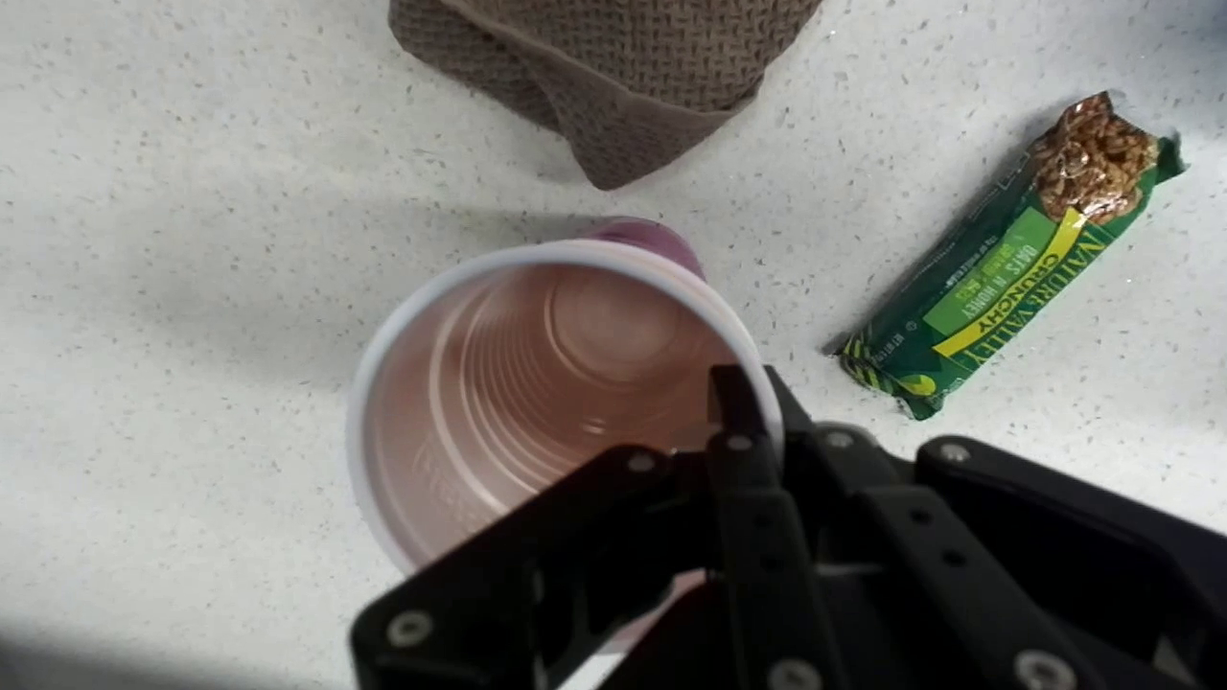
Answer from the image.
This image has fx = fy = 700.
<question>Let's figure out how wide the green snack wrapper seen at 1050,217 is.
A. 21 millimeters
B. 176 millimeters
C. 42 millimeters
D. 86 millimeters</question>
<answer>C. 42 millimeters</answer>
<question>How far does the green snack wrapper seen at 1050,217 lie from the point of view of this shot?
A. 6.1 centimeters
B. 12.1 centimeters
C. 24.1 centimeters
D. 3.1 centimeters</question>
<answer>C. 24.1 centimeters</answer>
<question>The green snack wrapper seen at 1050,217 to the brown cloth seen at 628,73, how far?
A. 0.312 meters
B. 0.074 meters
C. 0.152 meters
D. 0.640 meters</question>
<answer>C. 0.152 meters</answer>
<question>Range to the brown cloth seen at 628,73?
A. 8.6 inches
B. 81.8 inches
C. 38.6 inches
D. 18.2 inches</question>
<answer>A. 8.6 inches</answer>
